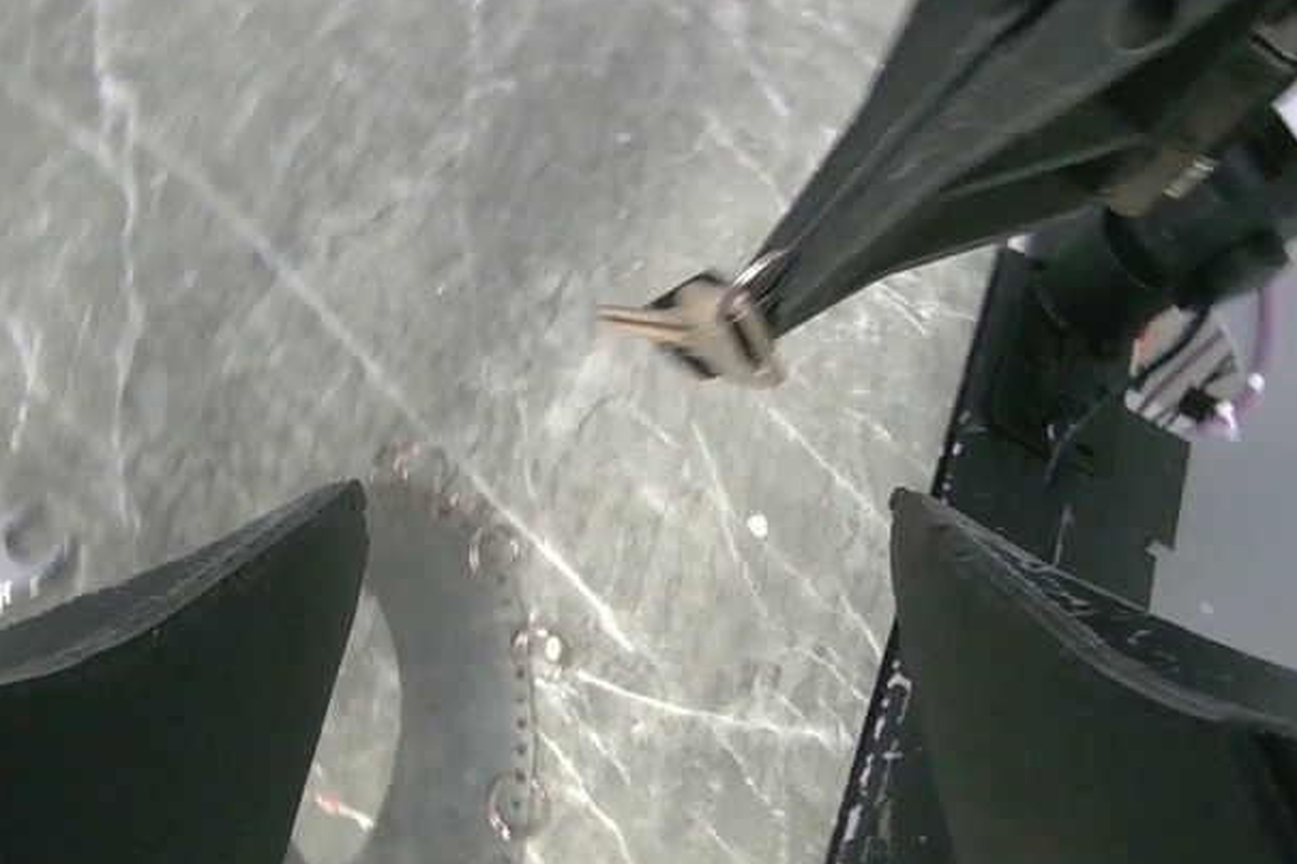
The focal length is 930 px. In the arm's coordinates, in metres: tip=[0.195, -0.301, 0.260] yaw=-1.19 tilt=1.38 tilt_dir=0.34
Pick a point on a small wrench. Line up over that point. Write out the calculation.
Small wrench: at (5, 573)
Spot straight below the gripper: (518, 725)
Offset right in the picture ~ -0.192 m
Offset up in the picture ~ 0.045 m
Picture right, in the arm's axes = (cos(yaw), sin(yaw)) = (cos(-1.19), sin(-1.19)) = (0.372, -0.928)
Picture up, in the arm's axes = (-sin(yaw), cos(yaw)) = (0.928, 0.372)
Move = offset right * picture right + offset up * picture up = -0.192 * (0.372, -0.928) + 0.045 * (0.928, 0.372) = (-0.030, 0.195) m
Goal = tip + move = (0.195, -0.301) + (-0.030, 0.195) = (0.165, -0.106) m
Length of the move = sqrt((-0.030)**2 + 0.195**2) = 0.197 m
Lined up already (within 0.02 m)? 0.197 >= 0.02, so no
